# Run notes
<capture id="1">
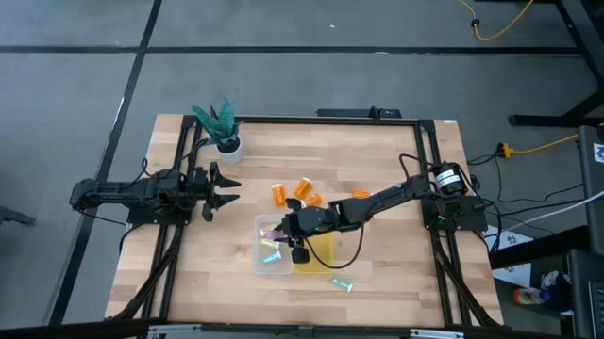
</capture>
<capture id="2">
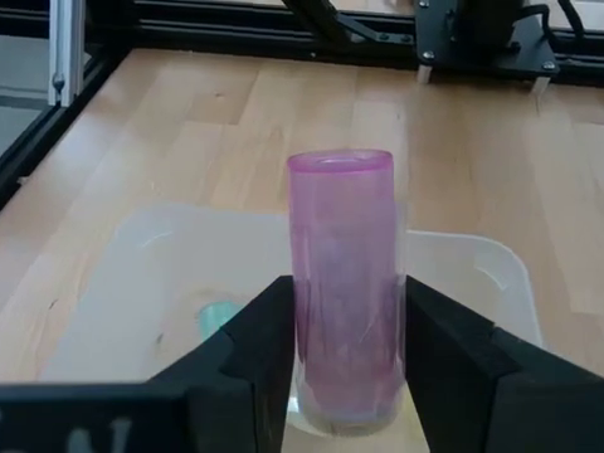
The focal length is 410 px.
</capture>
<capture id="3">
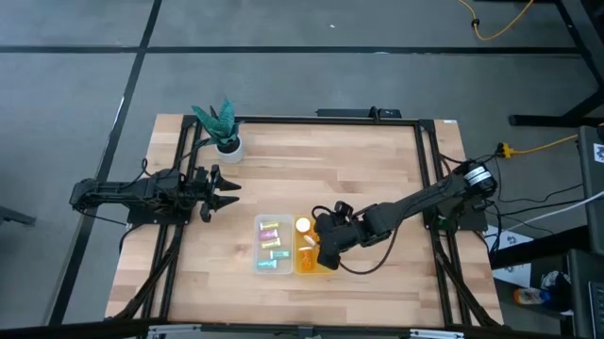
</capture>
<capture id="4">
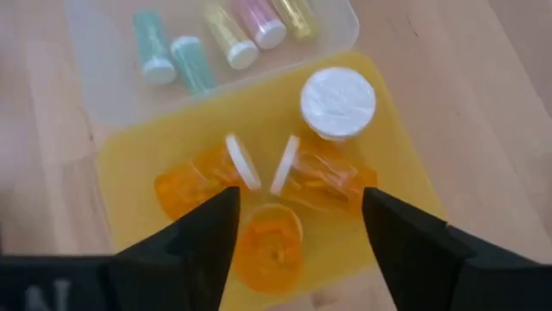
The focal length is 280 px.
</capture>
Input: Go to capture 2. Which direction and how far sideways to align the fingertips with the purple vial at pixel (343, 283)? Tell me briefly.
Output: Approximately 4 mm left.
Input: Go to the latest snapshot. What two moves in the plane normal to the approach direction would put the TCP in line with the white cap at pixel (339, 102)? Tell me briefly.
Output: Just 28 mm right and 26 mm up.
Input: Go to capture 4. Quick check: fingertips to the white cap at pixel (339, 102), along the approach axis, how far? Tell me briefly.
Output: 77 mm ahead.
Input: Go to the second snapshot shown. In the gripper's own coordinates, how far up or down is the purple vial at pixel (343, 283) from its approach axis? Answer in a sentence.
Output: Moving 13 mm up aligns it.
